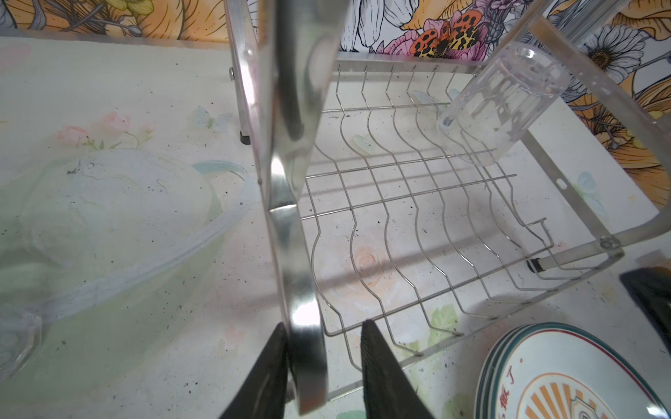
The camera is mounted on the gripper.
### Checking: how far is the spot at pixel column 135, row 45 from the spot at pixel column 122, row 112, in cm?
About 11.3 cm

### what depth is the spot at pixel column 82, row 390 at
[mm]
About 160 mm

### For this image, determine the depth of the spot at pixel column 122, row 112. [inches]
About 10.2 in

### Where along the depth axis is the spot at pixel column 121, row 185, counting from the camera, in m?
About 0.225 m

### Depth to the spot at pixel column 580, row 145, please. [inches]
About 17.7 in

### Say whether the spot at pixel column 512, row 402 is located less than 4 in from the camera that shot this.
No

